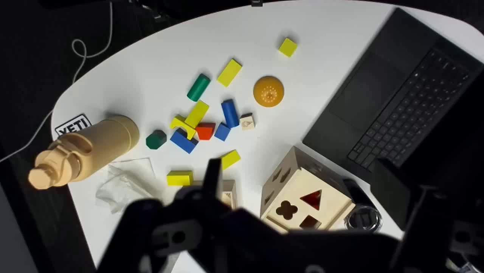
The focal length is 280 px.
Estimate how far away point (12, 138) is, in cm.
151.3
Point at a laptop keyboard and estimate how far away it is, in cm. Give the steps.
Pixel: (404, 123)
Edge pixels: (396, 105), (429, 131)
Span in pixels = √((429 - 396)² + (131 - 105)²) = 42 px
Real span ≈ 9.7 cm
Distance = focal length · real span / span in pixels = 280 · 9.7 / 42 = 64.7 cm
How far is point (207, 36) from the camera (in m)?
0.62
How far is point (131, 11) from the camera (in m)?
1.29
